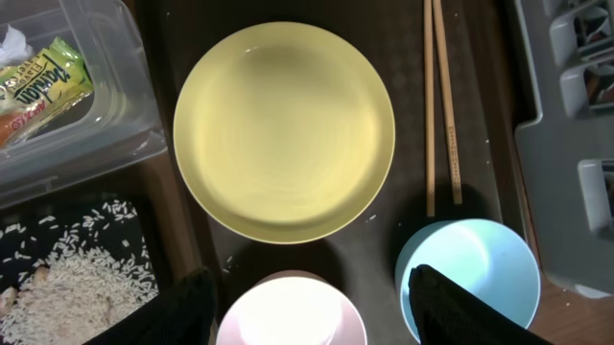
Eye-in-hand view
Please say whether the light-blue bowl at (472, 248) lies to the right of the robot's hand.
yes

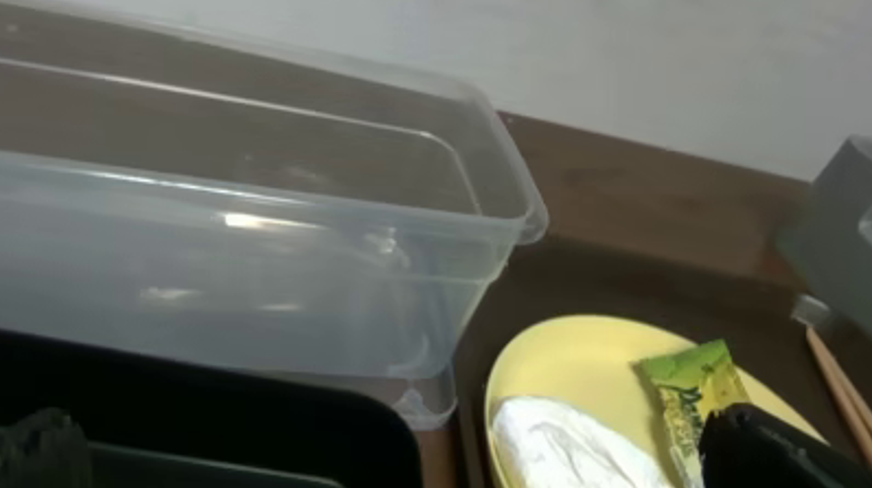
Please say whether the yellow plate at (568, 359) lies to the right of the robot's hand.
yes

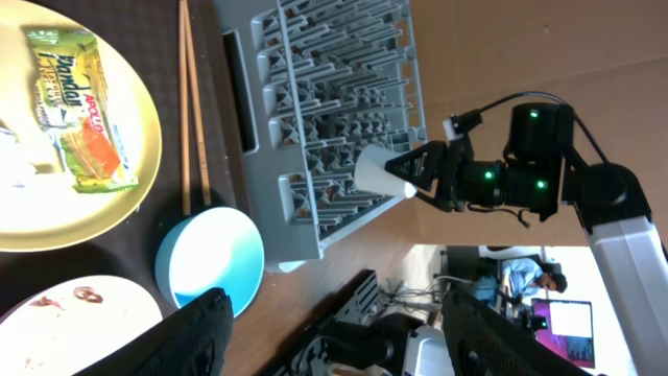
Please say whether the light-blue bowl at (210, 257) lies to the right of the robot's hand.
no

